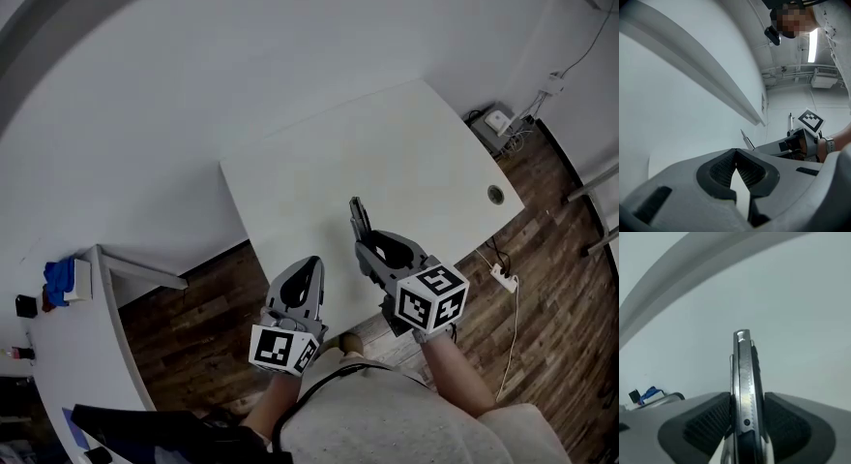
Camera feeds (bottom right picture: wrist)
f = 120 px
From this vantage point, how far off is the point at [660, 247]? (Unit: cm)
40.1 centimeters
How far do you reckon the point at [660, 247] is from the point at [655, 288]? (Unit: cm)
29.1 centimeters
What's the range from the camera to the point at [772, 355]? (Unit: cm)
54.9 centimeters
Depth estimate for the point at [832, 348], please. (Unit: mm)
457 millimeters
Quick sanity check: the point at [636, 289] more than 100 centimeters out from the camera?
no
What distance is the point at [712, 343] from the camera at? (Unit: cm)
62.3 centimeters
